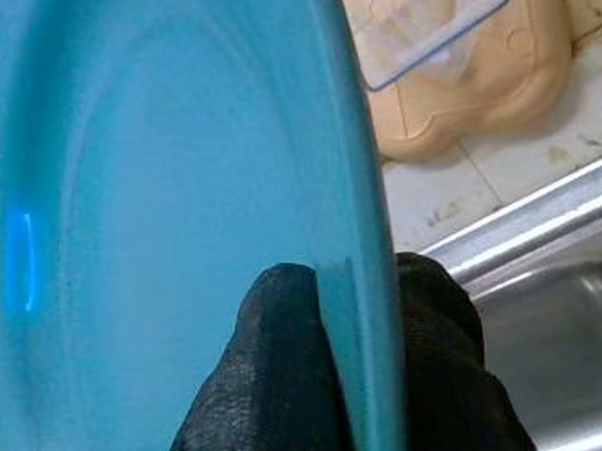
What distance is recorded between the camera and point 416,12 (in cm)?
49.0

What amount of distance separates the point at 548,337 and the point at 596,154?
15.0 cm

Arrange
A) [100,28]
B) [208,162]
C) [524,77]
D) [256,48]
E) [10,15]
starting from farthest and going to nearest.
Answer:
1. [524,77]
2. [10,15]
3. [100,28]
4. [208,162]
5. [256,48]

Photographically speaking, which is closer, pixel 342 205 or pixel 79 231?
pixel 342 205

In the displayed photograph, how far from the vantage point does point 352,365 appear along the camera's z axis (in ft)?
0.215

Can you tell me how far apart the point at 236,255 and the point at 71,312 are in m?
0.103

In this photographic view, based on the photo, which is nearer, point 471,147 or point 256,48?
point 256,48

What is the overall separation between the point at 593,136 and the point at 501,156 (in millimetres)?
71

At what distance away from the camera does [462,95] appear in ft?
1.741

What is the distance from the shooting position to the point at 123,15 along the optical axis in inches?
5.81

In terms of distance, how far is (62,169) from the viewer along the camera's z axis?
0.197 meters

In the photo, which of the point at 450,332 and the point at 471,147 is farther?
the point at 471,147

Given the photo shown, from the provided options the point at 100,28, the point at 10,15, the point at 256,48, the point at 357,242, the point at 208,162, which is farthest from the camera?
the point at 10,15

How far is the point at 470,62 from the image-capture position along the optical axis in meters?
0.517

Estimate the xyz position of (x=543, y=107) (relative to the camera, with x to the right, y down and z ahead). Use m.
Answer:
(0.188, -0.092, 0.516)

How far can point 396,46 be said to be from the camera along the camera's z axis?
1.644ft

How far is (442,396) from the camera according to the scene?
6.6 centimetres

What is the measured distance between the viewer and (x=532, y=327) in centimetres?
50.8

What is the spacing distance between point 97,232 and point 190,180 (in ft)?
0.197

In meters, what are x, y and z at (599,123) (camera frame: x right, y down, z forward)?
(0.230, -0.080, 0.518)

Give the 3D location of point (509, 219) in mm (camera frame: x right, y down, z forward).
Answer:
(174, -5, 563)

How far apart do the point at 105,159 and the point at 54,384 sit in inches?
3.43

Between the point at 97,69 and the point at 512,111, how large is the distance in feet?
1.379
